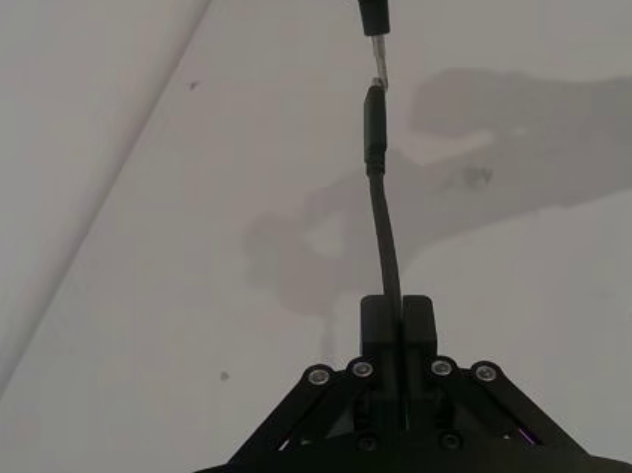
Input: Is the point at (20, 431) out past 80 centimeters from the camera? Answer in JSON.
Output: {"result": false}
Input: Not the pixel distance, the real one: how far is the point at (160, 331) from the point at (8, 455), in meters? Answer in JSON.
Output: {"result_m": 0.100}
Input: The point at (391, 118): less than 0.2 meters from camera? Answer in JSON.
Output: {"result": false}
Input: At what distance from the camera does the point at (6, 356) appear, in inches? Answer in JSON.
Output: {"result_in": 15.3}
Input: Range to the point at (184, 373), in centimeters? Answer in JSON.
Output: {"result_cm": 32.2}
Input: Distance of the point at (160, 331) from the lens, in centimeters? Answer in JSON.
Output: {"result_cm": 34.6}
